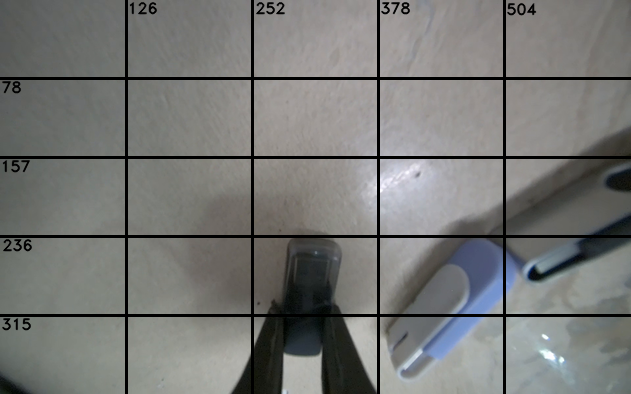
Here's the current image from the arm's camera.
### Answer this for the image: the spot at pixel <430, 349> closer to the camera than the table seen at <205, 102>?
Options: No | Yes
No

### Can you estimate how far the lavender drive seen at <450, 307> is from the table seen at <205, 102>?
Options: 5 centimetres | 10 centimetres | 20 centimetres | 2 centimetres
10 centimetres

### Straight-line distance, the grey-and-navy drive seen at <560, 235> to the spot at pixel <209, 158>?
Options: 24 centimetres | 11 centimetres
11 centimetres

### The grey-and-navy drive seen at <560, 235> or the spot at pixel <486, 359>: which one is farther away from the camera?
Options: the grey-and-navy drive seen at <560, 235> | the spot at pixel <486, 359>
the spot at pixel <486, 359>

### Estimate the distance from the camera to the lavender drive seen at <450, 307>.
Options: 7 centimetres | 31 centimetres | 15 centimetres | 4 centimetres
7 centimetres

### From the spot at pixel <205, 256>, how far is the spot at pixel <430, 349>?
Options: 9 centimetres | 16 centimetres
9 centimetres

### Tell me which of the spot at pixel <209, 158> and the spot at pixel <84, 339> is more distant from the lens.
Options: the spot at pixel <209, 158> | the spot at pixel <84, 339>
the spot at pixel <84, 339>

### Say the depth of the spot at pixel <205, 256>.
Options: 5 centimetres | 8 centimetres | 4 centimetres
8 centimetres

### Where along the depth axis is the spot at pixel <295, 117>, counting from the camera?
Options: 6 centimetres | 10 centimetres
6 centimetres

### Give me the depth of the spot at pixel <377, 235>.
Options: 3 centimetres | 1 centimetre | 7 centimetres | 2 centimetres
7 centimetres

